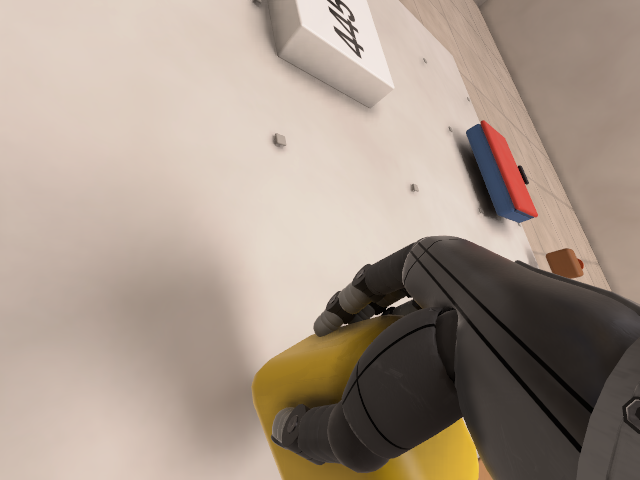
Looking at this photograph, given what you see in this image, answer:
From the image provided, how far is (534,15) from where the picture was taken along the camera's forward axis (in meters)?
2.196

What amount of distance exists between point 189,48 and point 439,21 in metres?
1.308

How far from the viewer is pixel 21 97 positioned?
19.2 cm

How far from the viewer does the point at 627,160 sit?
179.1 centimetres

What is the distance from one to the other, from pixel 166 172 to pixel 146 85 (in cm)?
7.7

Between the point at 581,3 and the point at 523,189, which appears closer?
the point at 523,189

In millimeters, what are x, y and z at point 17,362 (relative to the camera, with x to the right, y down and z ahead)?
(-144, 58, 152)

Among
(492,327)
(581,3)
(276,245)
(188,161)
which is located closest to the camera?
(492,327)

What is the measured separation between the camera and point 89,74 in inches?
8.84

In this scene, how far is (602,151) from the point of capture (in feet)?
6.146

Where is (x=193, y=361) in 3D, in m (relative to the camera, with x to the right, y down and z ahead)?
(-0.081, 0.078, 0.203)

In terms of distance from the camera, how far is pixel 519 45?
2.251m

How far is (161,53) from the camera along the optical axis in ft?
0.895

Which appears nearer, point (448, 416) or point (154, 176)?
point (448, 416)

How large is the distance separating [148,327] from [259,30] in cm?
35.9

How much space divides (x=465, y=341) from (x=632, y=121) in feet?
8.321

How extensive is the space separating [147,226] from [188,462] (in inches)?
5.76

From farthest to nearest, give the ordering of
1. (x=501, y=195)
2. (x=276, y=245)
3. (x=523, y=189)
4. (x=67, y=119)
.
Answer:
(x=523, y=189) → (x=501, y=195) → (x=276, y=245) → (x=67, y=119)

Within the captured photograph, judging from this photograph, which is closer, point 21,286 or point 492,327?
point 492,327

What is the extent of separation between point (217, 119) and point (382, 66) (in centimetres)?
29.7

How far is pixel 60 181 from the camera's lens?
0.190 metres

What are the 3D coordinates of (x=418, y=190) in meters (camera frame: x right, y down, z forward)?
(0.156, -0.078, 0.503)

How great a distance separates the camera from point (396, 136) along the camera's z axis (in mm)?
537
